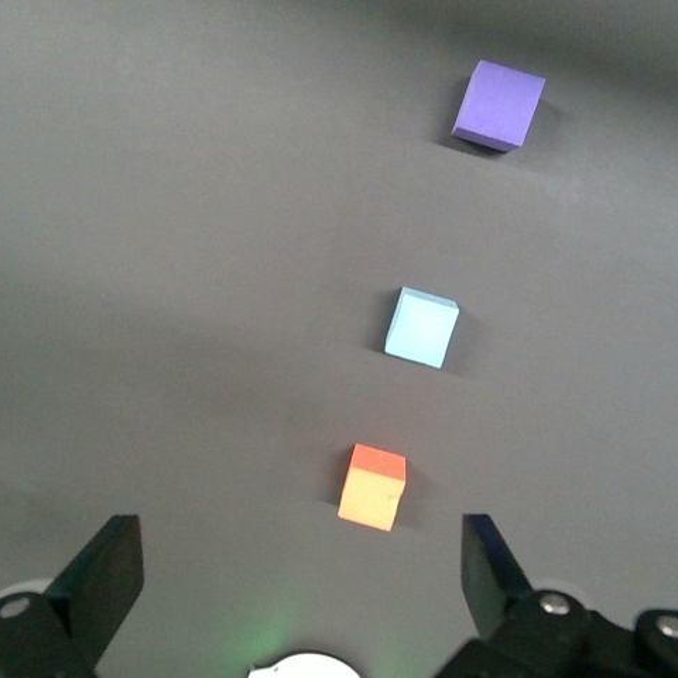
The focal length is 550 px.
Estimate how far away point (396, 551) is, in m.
0.67
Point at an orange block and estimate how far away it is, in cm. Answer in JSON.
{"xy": [375, 480], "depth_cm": 58.1}
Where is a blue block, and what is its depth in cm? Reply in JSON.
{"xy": [425, 318], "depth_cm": 53.7}
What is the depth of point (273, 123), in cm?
57.2
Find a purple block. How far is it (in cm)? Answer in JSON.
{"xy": [495, 119], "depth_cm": 49.2}
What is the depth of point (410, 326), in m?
0.54
